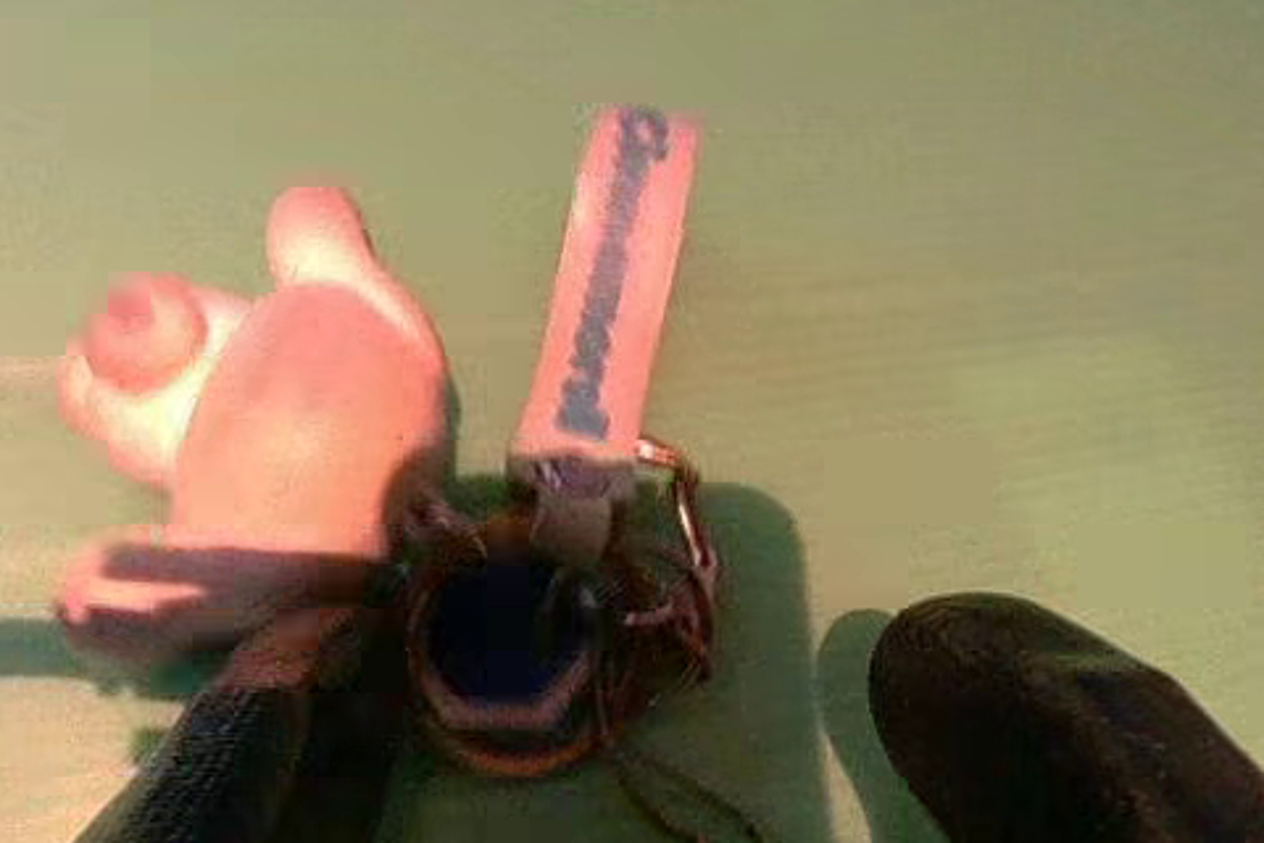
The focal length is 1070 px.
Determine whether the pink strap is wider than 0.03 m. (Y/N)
N
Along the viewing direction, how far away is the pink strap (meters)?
0.118 m
